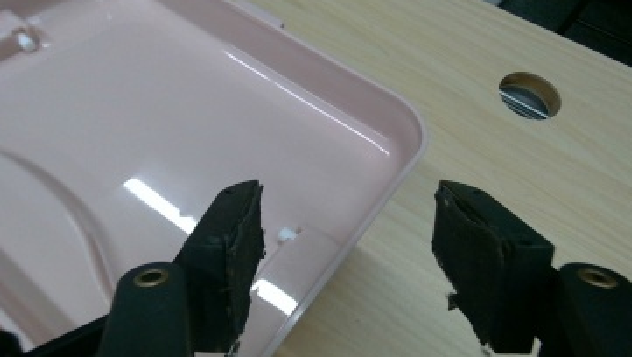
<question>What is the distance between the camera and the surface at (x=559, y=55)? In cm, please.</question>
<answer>About 33.4 cm.</answer>
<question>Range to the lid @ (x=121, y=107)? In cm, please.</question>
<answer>About 18.4 cm.</answer>
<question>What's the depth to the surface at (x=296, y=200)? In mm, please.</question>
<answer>About 165 mm.</answer>
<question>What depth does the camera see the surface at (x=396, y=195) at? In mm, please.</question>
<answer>About 263 mm.</answer>
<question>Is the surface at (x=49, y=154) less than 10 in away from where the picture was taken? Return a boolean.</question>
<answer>True</answer>
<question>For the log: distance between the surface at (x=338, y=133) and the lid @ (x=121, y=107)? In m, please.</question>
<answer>About 0.106 m.</answer>
